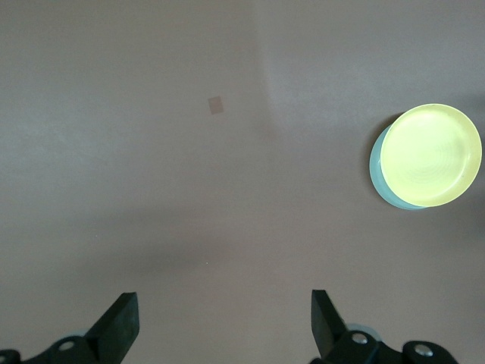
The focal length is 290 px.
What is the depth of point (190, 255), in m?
0.581
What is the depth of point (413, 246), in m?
0.583
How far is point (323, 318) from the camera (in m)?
0.122
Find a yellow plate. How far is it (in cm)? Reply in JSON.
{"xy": [432, 145], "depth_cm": 53.9}
